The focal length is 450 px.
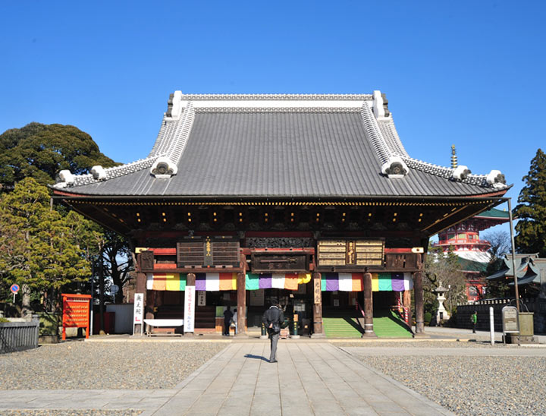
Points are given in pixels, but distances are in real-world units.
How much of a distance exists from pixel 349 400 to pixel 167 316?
61.3 ft

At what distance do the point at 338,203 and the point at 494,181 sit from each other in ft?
23.3

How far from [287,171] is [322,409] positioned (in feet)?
55.2

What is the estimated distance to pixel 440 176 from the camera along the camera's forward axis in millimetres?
22500

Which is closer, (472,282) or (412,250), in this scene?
(412,250)

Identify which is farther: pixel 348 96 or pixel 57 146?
pixel 57 146

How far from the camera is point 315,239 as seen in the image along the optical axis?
22375mm

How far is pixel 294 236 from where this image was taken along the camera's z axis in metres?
22.7

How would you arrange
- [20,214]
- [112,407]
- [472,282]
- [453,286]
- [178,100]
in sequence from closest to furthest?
1. [112,407]
2. [20,214]
3. [178,100]
4. [453,286]
5. [472,282]

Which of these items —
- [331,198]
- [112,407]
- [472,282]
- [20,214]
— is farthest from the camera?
[472,282]

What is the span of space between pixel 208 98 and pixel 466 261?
52.3 m

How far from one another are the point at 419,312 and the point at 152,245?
538 inches

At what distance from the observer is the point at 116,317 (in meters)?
28.6

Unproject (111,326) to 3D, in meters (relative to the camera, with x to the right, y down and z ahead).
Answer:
(-9.96, 7.29, 27.88)

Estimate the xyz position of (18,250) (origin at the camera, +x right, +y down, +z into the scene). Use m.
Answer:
(-11.59, 1.95, 20.55)

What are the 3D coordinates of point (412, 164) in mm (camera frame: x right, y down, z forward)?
(7389, -2303, 23828)

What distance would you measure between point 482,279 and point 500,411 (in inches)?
2193

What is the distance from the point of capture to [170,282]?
22.3 meters

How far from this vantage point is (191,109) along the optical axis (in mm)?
29344

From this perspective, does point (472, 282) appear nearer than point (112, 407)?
No

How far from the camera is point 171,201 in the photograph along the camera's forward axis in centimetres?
2033

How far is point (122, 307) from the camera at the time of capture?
2895cm

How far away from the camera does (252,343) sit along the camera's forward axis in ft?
64.3
